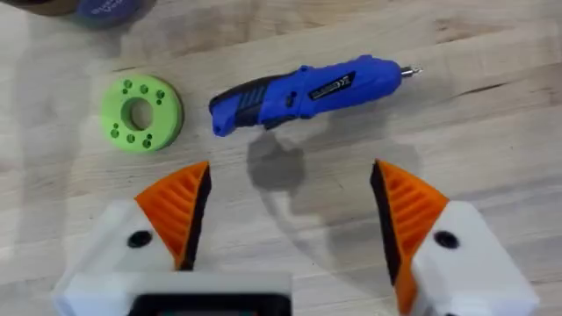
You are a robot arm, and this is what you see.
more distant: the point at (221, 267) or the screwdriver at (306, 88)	the point at (221, 267)
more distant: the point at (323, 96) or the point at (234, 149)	the point at (234, 149)
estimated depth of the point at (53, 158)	0.388 m
